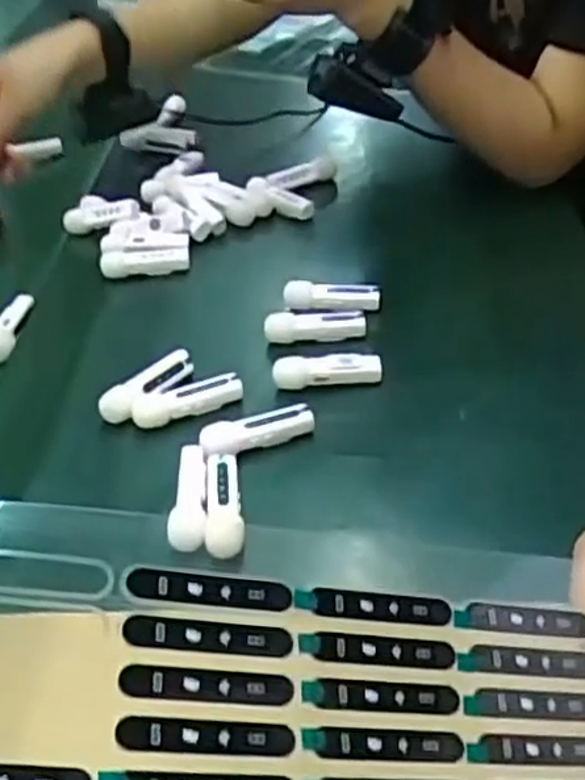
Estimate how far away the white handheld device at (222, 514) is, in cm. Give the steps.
Opposite edges: (224, 454), (224, 560)
Real size ~ 5.5 cm
Apparent size = 560 - 454 = 106 px
Focal length ~ 820 px
Distance = focal length * real size / apparent size = 820 * 5.5 / 106 = 42.5 cm
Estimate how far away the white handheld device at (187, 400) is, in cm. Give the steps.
Opposite edges: (131, 416), (242, 387)
Real size ~ 6.8 cm
Apparent size = sqrt((242 - 131)**2 + (416 - 387)**2) = 115 px
Distance = focal length * real size / apparent size = 820 * 6.8 / 115 = 48.5 cm
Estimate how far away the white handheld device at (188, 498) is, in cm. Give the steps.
Opposite edges: (194, 444), (183, 552)
Real size ~ 5.6 cm
Apparent size = sqrt((194 - 183)**2 + (552 - 444)**2) = 109 px
Distance = focal length * real size / apparent size = 820 * 5.6 / 109 = 42.1 cm
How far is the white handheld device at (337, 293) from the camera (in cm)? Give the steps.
Opposite edges: (283, 295), (380, 296)
Real size ~ 6.7 cm
Apparent size = sqrt((380 - 283)**2 + (296 - 295)**2) = 97 px
Distance = focal length * real size / apparent size = 820 * 6.7 / 97 = 56.6 cm
